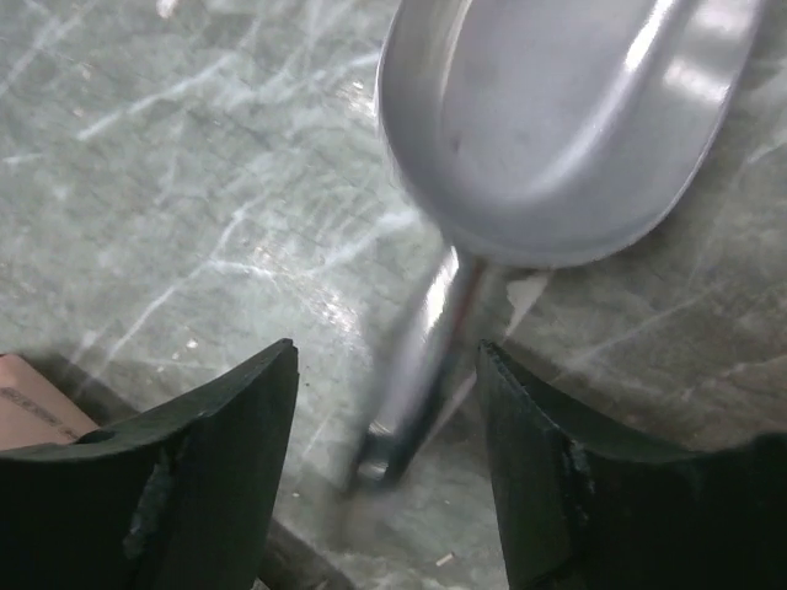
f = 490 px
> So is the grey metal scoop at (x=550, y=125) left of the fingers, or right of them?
right
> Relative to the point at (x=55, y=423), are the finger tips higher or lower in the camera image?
higher
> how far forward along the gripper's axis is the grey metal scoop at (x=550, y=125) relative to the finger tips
5.4 cm
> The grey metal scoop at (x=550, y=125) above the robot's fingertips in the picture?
yes
